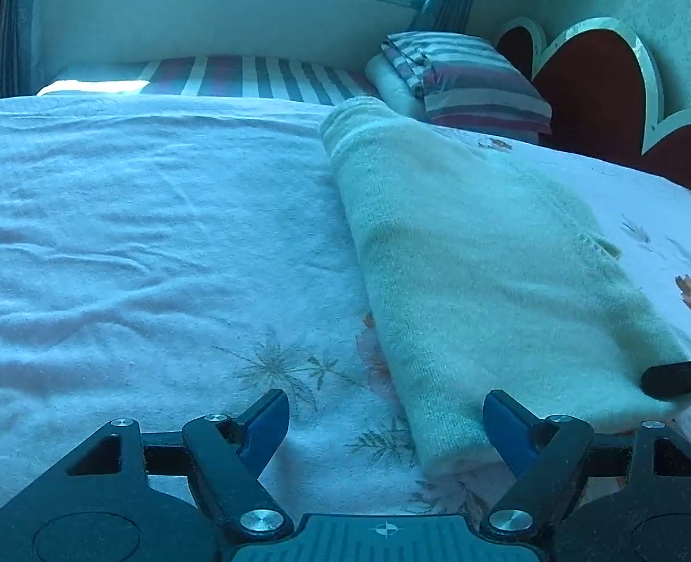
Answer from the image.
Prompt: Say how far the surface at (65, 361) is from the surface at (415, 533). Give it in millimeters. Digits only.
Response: 169

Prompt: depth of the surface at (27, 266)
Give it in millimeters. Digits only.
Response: 192

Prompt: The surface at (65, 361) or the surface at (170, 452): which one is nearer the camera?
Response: surface at (170, 452)

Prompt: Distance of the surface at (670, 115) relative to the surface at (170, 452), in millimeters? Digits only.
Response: 1572

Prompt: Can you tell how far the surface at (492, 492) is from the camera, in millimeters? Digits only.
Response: 146

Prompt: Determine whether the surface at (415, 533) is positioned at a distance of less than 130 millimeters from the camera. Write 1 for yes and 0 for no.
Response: 1

